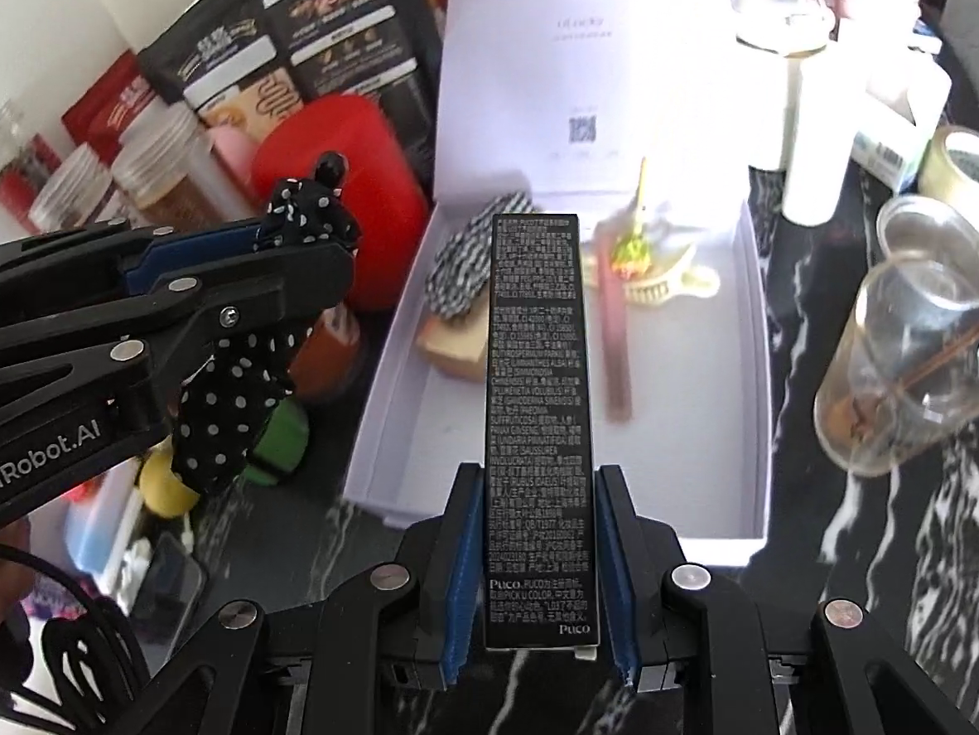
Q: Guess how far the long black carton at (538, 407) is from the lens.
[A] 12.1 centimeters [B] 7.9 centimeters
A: [A]
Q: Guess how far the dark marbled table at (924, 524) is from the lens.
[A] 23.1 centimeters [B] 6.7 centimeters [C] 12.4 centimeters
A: [A]
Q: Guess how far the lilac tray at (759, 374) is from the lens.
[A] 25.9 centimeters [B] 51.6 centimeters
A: [A]
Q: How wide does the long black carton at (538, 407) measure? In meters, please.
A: 0.025 meters
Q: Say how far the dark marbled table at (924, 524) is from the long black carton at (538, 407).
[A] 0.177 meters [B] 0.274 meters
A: [B]
